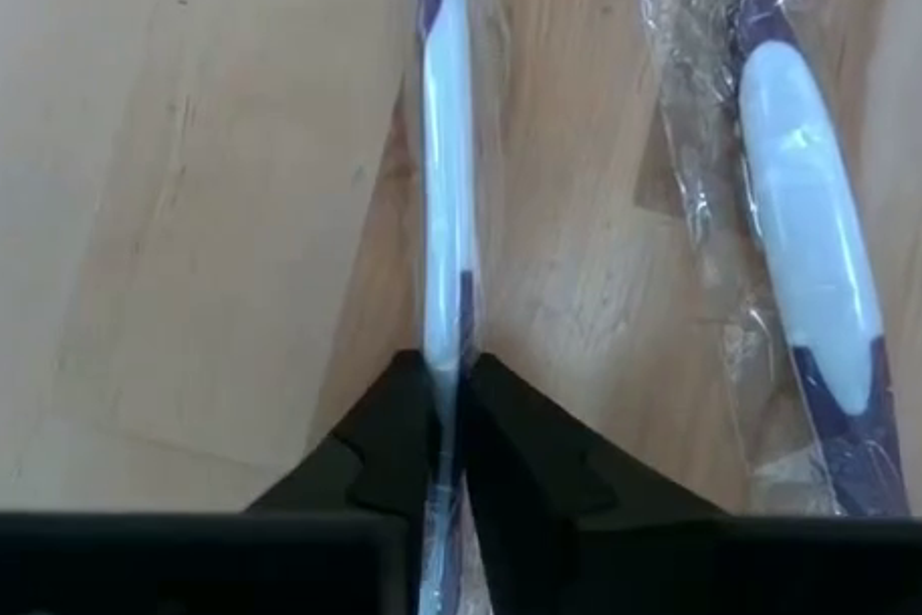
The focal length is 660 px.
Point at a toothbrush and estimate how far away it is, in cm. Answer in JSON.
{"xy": [797, 184], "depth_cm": 9.1}
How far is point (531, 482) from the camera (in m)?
0.067
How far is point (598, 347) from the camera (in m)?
0.093
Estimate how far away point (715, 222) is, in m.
0.093
